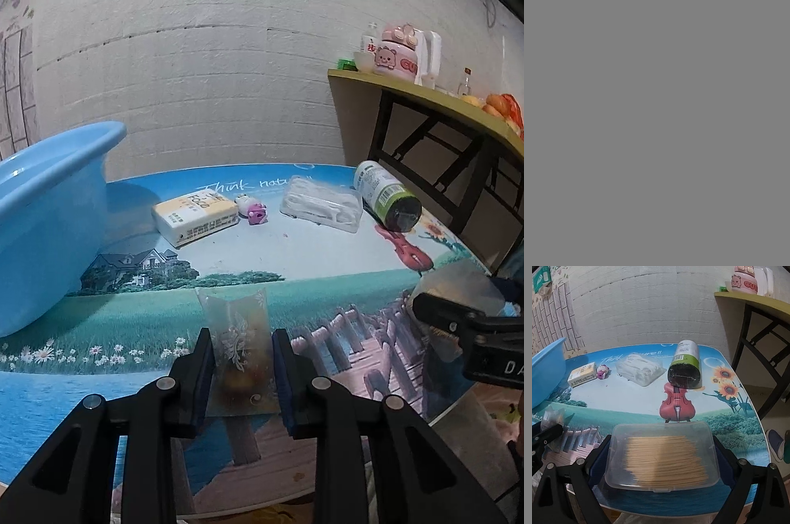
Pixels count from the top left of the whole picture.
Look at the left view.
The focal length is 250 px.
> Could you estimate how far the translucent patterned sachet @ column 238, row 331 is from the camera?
4.4 inches
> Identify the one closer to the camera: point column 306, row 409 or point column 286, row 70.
point column 306, row 409
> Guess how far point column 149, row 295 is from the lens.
6.0 inches
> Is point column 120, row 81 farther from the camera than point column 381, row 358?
yes
